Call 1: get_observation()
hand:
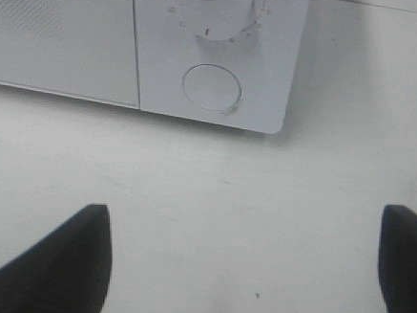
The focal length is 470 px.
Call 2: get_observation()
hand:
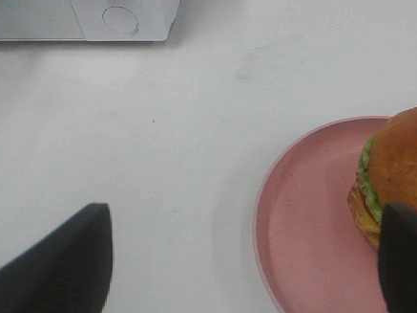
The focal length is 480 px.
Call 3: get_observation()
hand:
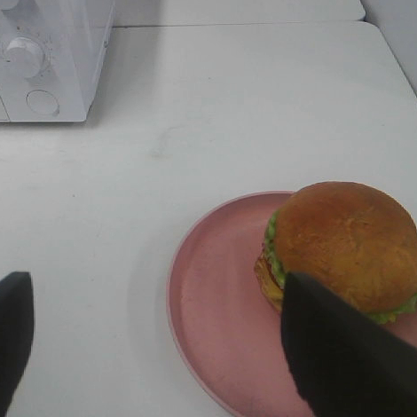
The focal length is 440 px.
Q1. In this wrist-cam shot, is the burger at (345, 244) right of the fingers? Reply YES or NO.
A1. YES

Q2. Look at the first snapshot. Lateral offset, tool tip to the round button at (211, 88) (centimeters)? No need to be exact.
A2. In the left-right direction, the round button at (211, 88) is displaced from the claw by 2 cm to the left.

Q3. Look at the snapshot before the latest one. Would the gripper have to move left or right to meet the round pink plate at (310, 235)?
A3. The side of the gripper that the round pink plate at (310, 235) is on is the right.

